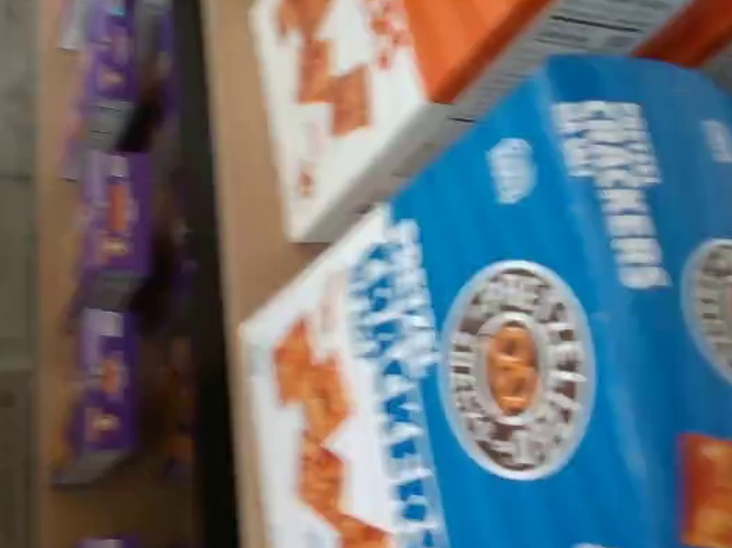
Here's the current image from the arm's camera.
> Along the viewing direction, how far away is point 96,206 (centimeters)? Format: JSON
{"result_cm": 87.0}
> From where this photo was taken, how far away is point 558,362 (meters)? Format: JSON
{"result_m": 0.206}
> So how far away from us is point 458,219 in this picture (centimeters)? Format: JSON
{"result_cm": 24.4}
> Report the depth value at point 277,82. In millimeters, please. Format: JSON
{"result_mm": 425}
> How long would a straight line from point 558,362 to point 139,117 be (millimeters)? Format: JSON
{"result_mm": 975}
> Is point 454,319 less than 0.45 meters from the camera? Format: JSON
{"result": true}
